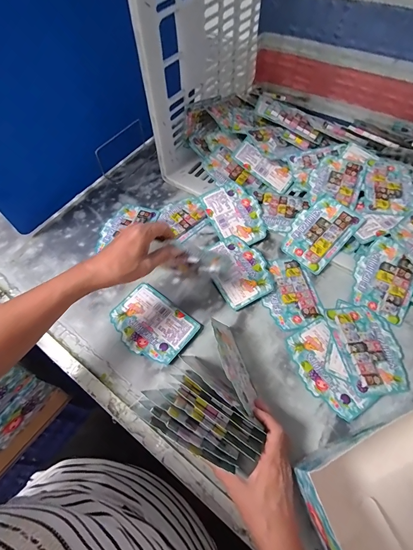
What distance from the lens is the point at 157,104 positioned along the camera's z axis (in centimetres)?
55.2

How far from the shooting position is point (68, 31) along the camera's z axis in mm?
473

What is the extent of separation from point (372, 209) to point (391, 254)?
109 millimetres

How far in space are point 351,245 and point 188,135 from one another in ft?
1.400

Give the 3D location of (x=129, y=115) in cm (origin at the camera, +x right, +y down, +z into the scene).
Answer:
(-17.7, -37.0, 67.2)

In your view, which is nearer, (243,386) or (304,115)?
(243,386)

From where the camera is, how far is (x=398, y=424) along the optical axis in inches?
15.97

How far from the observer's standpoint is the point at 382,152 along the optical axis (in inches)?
26.82

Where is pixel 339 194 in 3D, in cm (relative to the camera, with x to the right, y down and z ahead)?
(27.1, -16.4, 58.9)

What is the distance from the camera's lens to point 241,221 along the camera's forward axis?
0.600 meters

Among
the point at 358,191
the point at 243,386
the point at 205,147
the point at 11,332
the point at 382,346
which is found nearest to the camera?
the point at 11,332

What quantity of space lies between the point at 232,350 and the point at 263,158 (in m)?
0.437

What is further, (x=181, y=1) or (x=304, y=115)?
(x=304, y=115)

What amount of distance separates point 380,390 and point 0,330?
508 millimetres

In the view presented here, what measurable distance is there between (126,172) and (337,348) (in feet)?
2.001

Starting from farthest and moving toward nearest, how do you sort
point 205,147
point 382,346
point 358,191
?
point 205,147 > point 358,191 > point 382,346

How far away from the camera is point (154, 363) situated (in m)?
0.476

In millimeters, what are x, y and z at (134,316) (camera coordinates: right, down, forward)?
(-127, 74, 514)

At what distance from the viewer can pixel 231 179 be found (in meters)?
0.630

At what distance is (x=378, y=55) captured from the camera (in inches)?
24.47

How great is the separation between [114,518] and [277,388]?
0.274 m

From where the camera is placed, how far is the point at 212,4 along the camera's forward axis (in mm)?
535

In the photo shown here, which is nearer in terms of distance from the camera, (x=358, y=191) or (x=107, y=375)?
(x=107, y=375)
